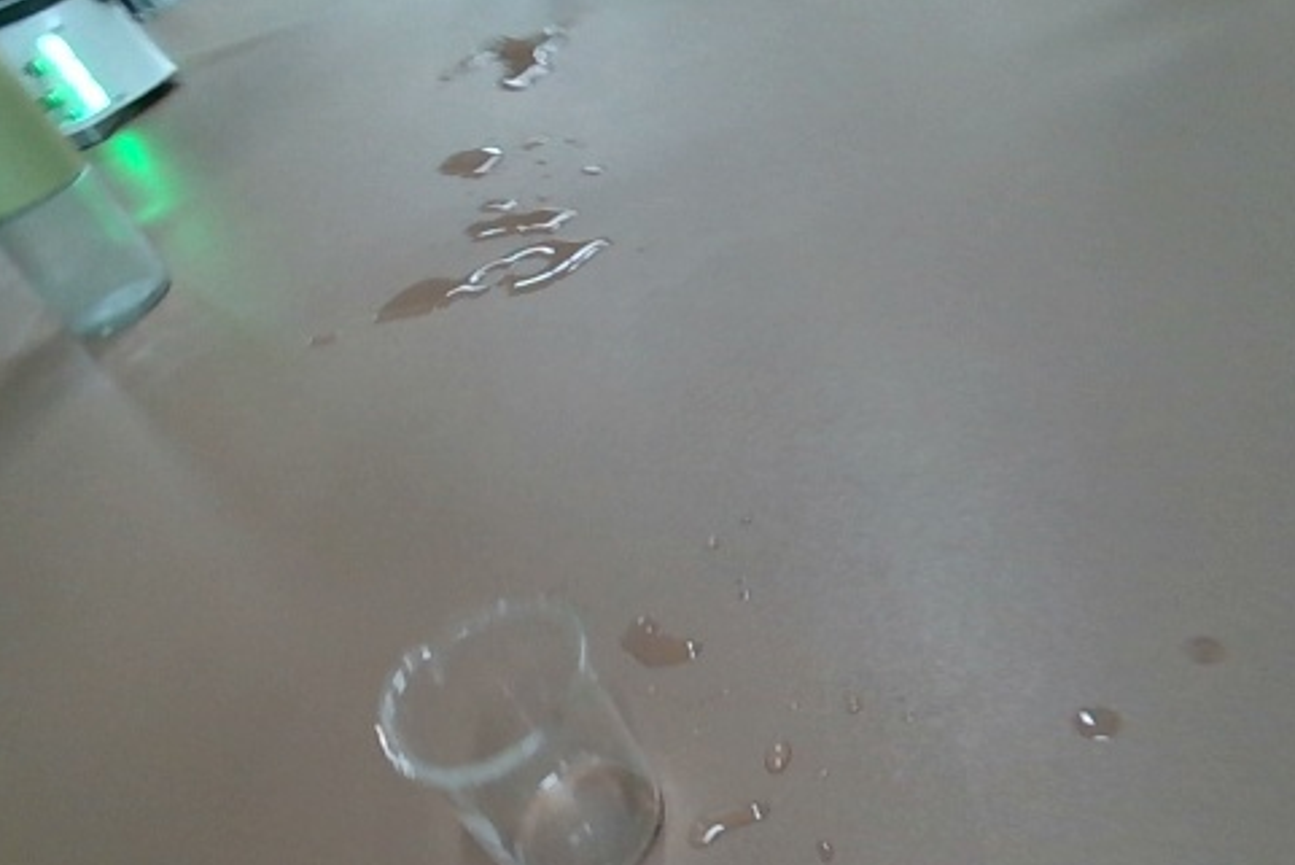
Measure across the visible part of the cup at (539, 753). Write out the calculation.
Actual size ≈ 5.2 cm
Endpoints: (447, 799), (621, 713)
Size in pixels = √((621 - 447)² + (799 - 713)²) = 194 px
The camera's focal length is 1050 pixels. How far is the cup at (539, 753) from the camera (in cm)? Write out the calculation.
Depth = focal length · actual size / size in pixels = 1050 · 5.2 / 194 = 28.1 cm
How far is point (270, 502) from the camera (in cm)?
43.9
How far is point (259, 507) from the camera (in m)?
0.438
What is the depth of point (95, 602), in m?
0.431
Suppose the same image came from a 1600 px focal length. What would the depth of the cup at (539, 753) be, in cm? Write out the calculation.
Depth = focal length · actual size / size in pixels = 1600 · 5.2 / 194 = 42.9 cm
